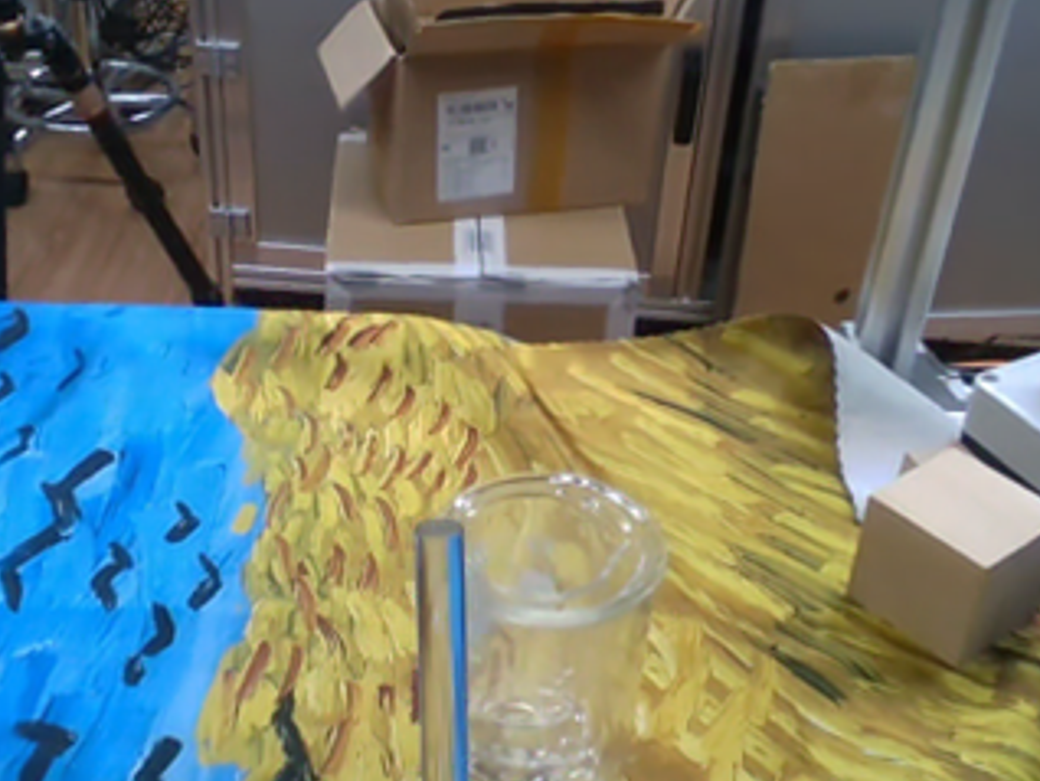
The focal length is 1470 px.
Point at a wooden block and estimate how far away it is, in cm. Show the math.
Pixel: (959, 531)
Endpoints: (906, 635), (1000, 475)
Apparent size = √((1000 − 906)² + (635 − 475)²) = 186 px
Real size ≈ 7.9 cm
Distance from the camera = focal length × real size ÷ apparent size = 1470 × 7.9 ÷ 186 = 62.4 cm
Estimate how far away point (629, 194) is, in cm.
183.2
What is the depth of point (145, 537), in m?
0.672
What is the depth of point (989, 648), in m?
0.632
